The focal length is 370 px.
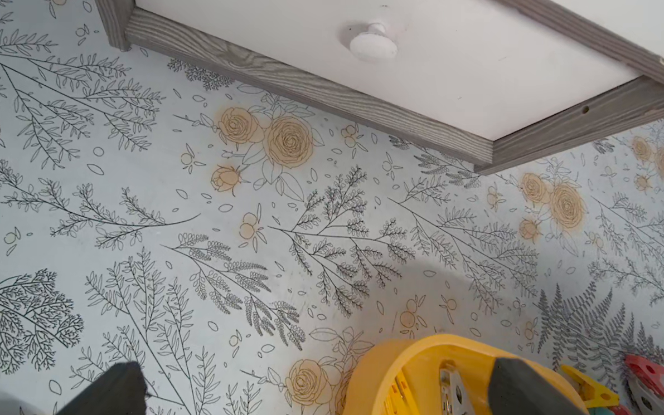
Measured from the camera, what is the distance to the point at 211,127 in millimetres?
264

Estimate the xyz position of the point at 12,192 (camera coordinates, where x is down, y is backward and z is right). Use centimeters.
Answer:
(-0.9, -21.7, -19.3)

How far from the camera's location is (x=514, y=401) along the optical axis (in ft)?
0.267

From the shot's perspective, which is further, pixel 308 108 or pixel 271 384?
pixel 308 108

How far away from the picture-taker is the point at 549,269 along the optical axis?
358 millimetres

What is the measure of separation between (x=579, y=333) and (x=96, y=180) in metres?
0.405

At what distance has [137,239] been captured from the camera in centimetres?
23.9

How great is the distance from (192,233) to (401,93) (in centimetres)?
17.6

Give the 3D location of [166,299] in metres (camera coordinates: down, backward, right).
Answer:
(0.054, -0.242, -0.106)

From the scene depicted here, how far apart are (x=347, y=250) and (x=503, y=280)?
144 mm

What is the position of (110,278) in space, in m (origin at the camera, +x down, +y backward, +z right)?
(0.040, -0.232, -0.137)

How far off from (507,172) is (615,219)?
0.442 feet

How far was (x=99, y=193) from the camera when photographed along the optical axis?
234mm

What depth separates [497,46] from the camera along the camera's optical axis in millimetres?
210

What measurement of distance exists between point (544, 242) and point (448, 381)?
0.155 meters

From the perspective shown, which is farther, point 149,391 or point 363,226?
point 363,226

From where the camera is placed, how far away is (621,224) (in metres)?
0.401

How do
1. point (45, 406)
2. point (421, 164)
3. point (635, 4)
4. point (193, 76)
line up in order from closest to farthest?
1. point (635, 4)
2. point (45, 406)
3. point (193, 76)
4. point (421, 164)

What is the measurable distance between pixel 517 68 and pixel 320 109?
0.441ft

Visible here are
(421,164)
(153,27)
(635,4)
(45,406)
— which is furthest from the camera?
(421,164)

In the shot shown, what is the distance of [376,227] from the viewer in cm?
30.2

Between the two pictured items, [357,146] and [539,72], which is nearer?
[539,72]

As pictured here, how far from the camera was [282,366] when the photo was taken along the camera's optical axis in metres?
0.263
